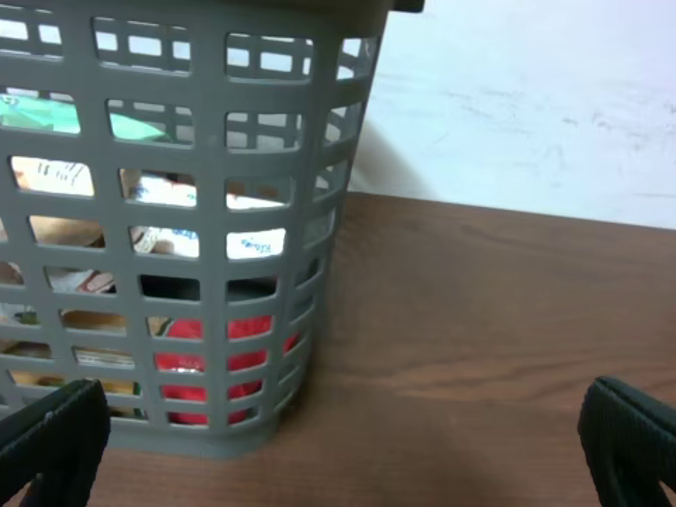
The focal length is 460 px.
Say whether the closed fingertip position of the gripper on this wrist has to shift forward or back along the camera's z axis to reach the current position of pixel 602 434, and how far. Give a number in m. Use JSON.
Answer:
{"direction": "back", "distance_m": 0.021}

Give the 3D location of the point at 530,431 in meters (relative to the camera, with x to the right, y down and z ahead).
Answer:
(0.134, 0.125, 0.317)

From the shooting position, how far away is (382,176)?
0.629 m

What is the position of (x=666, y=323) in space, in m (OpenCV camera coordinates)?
(0.326, 0.069, 0.446)

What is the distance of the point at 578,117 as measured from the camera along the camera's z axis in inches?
22.33

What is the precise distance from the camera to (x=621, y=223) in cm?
64.3

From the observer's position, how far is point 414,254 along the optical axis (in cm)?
51.0

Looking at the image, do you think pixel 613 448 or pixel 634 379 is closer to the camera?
pixel 613 448

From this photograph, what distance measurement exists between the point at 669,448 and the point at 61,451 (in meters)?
0.090

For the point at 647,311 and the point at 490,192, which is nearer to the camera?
the point at 647,311

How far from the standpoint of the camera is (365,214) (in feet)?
1.906

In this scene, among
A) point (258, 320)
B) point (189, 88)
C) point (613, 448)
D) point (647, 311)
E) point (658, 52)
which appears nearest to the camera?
point (613, 448)

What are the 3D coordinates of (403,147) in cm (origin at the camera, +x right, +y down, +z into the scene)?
(8.7, -14.1, 60.4)

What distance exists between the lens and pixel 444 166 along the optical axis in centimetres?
61.5

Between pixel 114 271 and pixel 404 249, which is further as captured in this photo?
pixel 404 249

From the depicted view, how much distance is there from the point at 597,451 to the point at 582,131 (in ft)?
1.968

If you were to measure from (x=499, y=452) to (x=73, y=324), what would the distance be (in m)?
0.265

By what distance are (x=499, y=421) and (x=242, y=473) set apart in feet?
0.586

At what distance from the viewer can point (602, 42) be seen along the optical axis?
52.0 cm

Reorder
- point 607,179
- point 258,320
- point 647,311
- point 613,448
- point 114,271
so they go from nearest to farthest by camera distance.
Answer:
point 613,448 → point 114,271 → point 258,320 → point 647,311 → point 607,179

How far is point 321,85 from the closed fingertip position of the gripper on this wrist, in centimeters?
10.0

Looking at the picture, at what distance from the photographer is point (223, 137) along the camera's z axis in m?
0.144

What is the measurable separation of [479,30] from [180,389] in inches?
19.59

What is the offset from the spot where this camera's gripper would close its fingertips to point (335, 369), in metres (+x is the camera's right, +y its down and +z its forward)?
(-0.002, 0.054, 0.253)

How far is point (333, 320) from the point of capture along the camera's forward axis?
1.308ft

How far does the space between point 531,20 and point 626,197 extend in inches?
11.05

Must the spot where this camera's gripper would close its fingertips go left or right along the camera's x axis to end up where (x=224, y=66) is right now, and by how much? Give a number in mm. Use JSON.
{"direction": "left", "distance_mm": 34}
